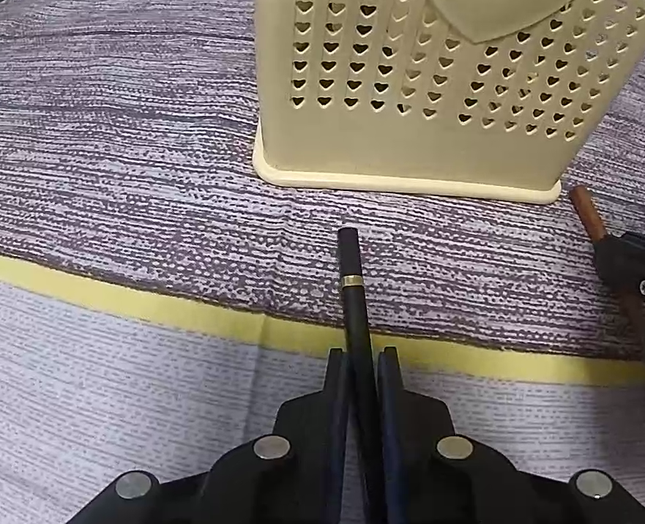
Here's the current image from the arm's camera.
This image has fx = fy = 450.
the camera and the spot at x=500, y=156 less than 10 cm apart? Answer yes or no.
no
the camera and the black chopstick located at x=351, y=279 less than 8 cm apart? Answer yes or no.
no
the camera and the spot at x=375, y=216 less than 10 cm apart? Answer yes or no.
no
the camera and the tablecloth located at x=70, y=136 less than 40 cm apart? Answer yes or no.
yes
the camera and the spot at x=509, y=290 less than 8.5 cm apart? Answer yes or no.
no
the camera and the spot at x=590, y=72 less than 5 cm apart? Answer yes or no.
no
